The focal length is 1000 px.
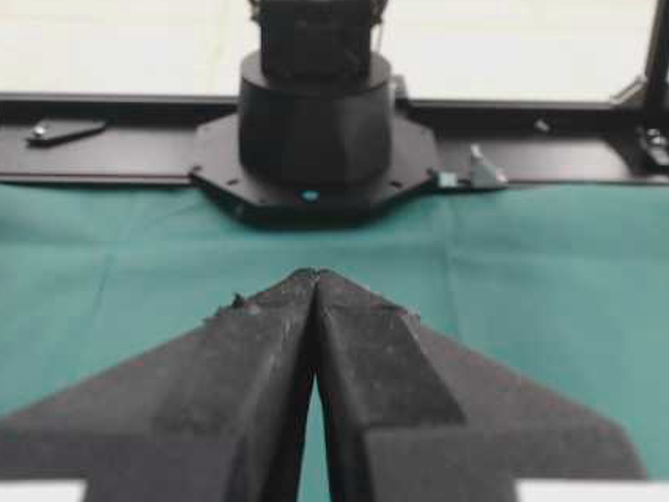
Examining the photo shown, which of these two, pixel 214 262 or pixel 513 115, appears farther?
pixel 513 115

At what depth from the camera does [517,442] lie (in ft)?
0.20

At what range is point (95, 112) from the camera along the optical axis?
0.79 metres

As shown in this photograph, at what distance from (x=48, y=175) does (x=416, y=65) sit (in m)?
2.17

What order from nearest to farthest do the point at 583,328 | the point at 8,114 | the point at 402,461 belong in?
the point at 402,461
the point at 583,328
the point at 8,114

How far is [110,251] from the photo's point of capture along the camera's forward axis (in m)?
0.63

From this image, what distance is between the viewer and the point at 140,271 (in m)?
0.61

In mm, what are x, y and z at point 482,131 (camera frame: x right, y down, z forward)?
(122, -99, 830)

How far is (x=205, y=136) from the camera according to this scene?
2.444 ft

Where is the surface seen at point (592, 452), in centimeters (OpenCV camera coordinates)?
(1.6, 1.2, 6.2)

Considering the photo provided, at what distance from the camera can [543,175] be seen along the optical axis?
766 mm

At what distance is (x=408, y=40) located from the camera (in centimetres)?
289.1

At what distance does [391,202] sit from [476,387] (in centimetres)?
60.8

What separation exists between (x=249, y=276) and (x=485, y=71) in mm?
2244

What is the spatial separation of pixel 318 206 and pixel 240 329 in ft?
1.88

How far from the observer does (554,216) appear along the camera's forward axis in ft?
2.27

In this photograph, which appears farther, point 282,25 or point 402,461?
point 282,25

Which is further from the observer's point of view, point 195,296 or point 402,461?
point 195,296

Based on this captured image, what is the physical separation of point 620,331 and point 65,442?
564mm

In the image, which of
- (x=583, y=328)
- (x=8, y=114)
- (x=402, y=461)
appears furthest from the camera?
(x=8, y=114)

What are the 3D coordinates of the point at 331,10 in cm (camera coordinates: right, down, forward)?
(-0.2, -15.2, 63.5)

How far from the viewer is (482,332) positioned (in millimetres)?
576

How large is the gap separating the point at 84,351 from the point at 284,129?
0.21m
